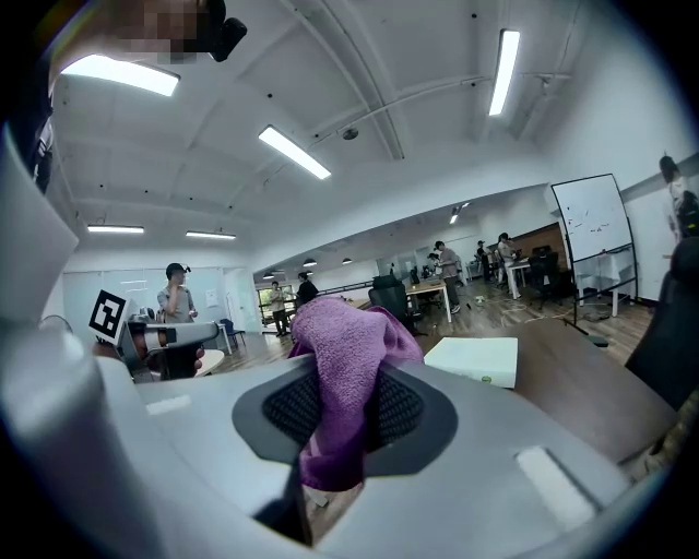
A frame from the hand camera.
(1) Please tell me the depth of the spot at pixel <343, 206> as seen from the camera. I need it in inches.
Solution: approximately 140.4 in
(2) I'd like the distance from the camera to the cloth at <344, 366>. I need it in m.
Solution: approximately 0.077 m
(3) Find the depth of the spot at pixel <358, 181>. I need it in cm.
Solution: approximately 336.8 cm
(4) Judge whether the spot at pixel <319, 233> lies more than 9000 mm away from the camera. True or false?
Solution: false
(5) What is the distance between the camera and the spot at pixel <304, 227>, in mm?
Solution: approximately 4099 mm
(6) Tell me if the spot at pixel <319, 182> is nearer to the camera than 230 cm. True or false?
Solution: false
